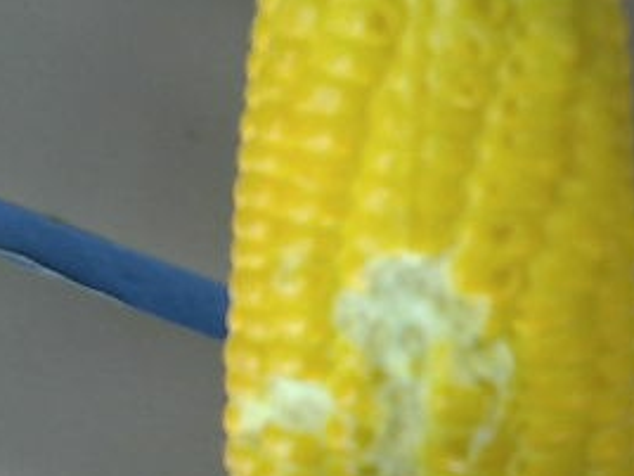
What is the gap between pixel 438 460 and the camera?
4.38 inches

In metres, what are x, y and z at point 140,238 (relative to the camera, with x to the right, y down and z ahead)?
(-0.032, 0.000, 0.199)

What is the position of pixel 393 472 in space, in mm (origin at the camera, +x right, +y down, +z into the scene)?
(8, 24, 112)

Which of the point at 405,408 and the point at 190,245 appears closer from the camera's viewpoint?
the point at 405,408

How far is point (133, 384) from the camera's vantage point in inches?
8.00

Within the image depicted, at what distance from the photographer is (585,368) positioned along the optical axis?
0.11m

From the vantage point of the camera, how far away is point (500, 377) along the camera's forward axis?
110 mm

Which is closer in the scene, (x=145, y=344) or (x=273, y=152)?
(x=273, y=152)

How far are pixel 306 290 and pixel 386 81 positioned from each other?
2.3 centimetres

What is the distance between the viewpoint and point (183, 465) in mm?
205

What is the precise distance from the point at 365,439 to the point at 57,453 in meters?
0.11

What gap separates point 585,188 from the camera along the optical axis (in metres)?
0.11

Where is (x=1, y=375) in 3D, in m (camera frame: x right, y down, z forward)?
(-0.058, 0.025, 0.205)

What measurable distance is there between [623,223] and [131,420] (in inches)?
4.61

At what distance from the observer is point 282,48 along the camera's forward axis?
0.373 ft

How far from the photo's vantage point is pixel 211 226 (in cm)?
19.8

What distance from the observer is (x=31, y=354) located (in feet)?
0.67

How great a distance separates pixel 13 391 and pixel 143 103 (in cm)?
5.9
